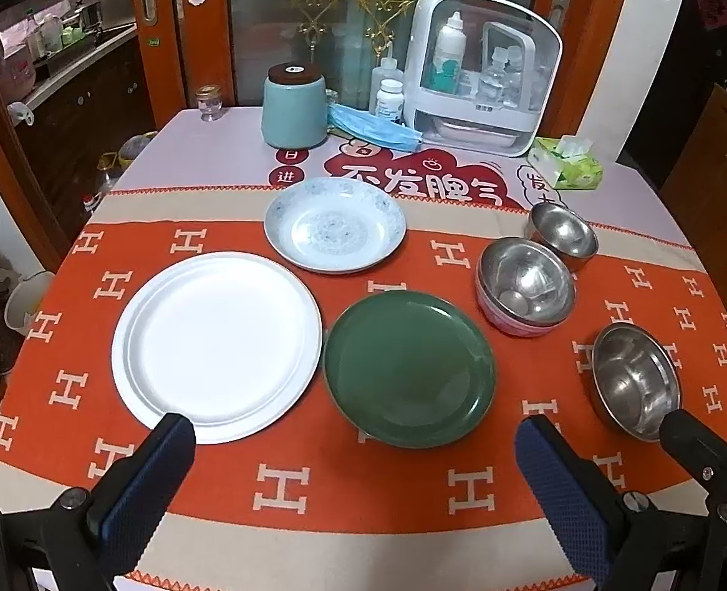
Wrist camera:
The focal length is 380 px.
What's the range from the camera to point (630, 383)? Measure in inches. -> approx. 15.3 in
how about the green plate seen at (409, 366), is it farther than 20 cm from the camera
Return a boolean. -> true
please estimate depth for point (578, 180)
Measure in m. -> approx. 0.623 m
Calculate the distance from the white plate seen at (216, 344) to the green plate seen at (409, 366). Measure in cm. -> approx. 20.2 cm
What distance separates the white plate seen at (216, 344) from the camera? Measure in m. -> approx. 0.377 m
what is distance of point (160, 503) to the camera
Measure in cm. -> approx. 8.0 cm
